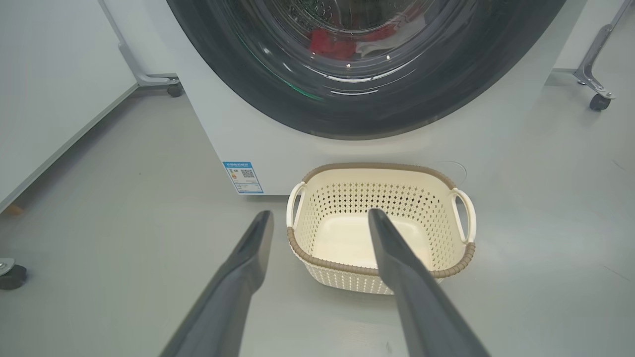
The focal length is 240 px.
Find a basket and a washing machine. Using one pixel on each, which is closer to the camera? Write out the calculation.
Basket: at (343, 189), depth ≈ 51.3 cm
Washing machine: at (327, 81), depth ≈ 36.2 cm
Compare the depths: 36.2 < 51.3
Closer to the camera: washing machine
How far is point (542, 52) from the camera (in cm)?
31.3
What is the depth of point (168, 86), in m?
1.081
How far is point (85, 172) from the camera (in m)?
0.751
